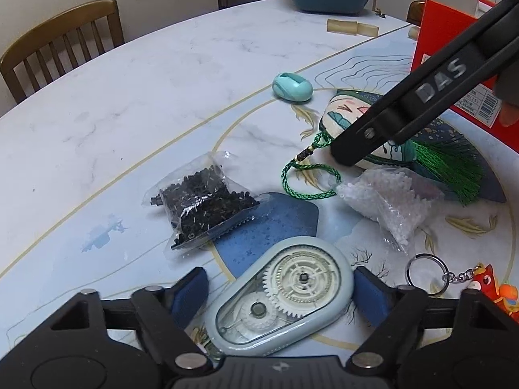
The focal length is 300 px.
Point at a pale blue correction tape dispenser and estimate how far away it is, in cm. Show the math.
Pixel: (290, 87)
Edges: (272, 82), (312, 92)
Apparent size = sqrt((312 - 272)**2 + (92 - 82)**2) = 41 px
Real size ~ 3.8 cm
Depth = focal length * real size / apparent size = 300 * 3.8 / 41 = 27.8 cm
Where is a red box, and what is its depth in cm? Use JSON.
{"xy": [442, 22], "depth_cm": 22.6}
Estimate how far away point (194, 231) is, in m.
0.167
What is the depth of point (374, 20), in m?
0.468
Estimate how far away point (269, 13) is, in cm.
47.0
